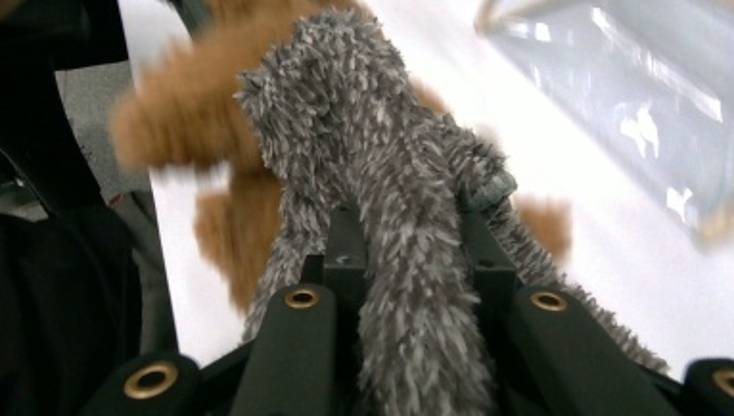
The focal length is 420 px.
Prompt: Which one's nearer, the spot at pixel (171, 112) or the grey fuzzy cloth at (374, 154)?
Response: Closer: the grey fuzzy cloth at (374, 154)

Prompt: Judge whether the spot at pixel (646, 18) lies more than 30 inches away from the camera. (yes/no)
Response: No

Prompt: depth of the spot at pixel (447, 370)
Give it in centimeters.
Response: Approximately 6.3 centimeters.

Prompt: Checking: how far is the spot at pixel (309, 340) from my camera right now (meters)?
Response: I'd say 0.061 meters.

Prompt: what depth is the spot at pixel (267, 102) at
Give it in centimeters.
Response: Roughly 12.5 centimeters from the viewpoint.

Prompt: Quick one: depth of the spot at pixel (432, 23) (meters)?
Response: Close to 0.384 meters.

